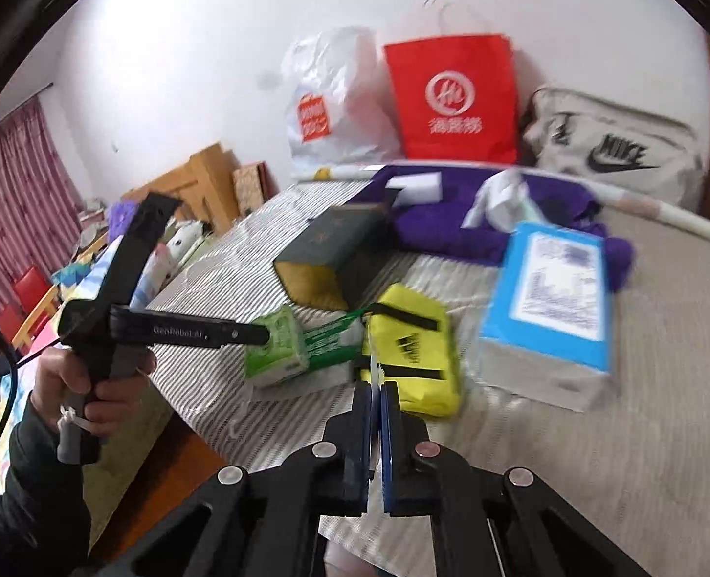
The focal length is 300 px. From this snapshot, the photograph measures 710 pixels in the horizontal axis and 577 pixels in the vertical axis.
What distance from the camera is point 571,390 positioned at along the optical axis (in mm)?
153

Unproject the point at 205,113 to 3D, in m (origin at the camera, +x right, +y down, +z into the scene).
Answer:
(-0.575, -0.674, 0.906)

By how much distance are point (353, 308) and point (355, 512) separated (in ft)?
0.815

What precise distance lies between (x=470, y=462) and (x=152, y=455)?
48.50 inches

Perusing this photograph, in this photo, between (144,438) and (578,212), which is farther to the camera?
(144,438)

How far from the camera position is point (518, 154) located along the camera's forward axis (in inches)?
18.62

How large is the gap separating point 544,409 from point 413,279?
0.191 meters

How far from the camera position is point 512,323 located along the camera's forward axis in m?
0.172

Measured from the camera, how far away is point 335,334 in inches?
10.79

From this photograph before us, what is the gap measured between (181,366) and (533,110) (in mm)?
701

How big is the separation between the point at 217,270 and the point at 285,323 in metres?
0.255

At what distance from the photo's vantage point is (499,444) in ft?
0.553

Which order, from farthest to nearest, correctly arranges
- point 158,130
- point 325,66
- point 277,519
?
1. point 158,130
2. point 325,66
3. point 277,519

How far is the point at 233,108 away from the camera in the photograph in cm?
83.9

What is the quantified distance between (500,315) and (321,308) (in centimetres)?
19.0

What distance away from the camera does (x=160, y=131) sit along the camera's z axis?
3.602ft

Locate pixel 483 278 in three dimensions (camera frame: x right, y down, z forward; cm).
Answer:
(13.5, -1.2, 29.7)

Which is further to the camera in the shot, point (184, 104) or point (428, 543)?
point (184, 104)

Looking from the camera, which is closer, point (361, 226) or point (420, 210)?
point (361, 226)

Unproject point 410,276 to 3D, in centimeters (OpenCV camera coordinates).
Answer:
(6.1, -1.4, 32.8)

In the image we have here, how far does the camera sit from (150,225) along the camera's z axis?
173mm

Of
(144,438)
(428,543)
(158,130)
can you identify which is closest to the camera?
(428,543)

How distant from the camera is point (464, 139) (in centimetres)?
49.5
